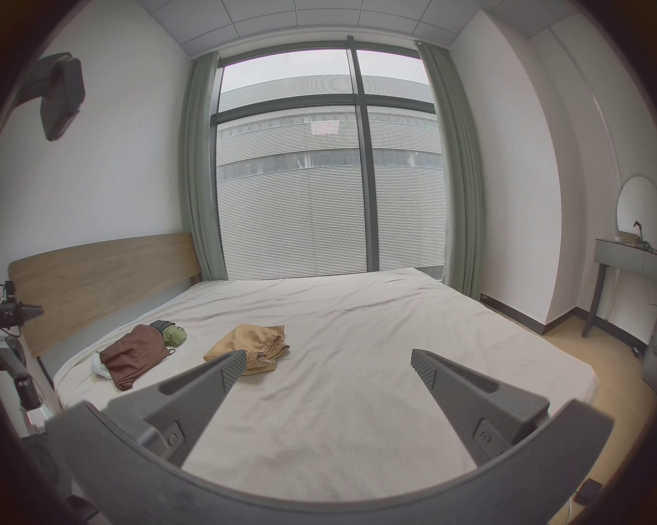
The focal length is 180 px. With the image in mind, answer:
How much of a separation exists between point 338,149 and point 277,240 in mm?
1012

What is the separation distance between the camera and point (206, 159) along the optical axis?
4.046 feet

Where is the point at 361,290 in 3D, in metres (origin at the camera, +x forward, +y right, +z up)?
(1.082, 0.205, -0.172)

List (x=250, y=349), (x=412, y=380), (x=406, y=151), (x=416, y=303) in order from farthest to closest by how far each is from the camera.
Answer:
(x=406, y=151) > (x=416, y=303) > (x=250, y=349) > (x=412, y=380)

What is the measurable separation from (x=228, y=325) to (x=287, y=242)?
0.973 meters

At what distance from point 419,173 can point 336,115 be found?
3.142 ft

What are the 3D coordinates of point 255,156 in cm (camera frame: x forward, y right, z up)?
(143.6, -67.6, 98.9)

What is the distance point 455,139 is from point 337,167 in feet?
3.789

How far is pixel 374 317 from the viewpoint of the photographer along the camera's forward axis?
74.8 cm

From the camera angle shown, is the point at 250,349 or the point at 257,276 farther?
the point at 257,276

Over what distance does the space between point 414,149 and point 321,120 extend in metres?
0.908

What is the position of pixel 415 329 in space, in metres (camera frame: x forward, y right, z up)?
(0.618, 0.336, -0.257)

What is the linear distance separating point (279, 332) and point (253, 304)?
0.397 meters

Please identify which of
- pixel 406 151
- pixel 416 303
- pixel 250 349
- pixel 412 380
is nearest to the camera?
pixel 412 380

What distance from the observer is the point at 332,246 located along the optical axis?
1.600 m

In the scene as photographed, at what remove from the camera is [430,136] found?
1.335m

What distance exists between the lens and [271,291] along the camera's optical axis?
1170mm

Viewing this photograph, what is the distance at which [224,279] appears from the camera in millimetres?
1512

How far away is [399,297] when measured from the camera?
91.8 cm

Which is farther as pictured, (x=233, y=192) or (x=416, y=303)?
(x=233, y=192)

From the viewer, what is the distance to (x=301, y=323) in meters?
0.734

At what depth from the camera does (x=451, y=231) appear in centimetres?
137.1

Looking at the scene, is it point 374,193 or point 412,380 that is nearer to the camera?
point 412,380
